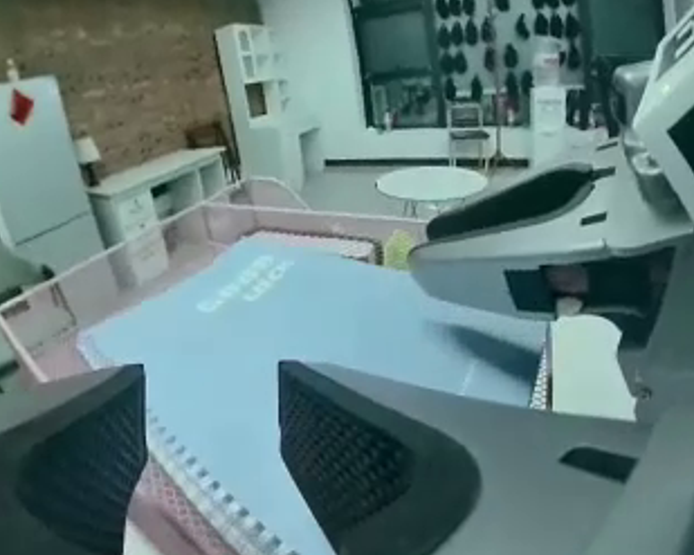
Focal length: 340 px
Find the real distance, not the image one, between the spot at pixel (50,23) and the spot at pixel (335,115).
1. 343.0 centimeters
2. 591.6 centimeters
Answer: 1
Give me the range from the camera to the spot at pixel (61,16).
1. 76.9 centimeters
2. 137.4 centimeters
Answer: 2
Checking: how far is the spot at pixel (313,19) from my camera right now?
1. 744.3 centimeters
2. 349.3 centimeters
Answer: 2
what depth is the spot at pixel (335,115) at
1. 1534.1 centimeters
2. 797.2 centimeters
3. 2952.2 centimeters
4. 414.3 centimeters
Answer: 4
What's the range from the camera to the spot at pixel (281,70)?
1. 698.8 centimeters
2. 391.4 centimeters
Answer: 2
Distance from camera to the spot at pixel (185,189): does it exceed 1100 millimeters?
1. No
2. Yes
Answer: 2
